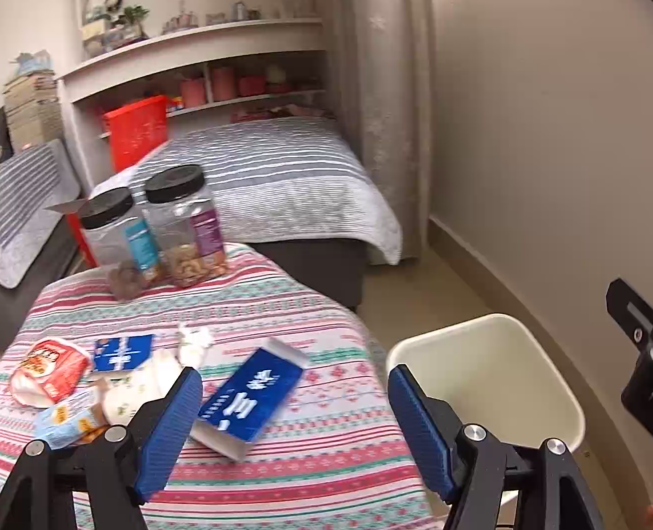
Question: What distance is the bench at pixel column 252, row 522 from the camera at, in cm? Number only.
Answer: 19.0

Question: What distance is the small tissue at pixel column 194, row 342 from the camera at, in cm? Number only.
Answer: 32.6

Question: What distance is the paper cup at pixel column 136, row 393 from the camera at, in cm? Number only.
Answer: 22.8

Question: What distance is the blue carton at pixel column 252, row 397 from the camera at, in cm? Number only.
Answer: 24.4

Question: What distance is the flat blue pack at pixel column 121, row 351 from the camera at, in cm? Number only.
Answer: 31.1

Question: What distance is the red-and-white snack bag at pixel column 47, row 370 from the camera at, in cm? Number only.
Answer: 24.4

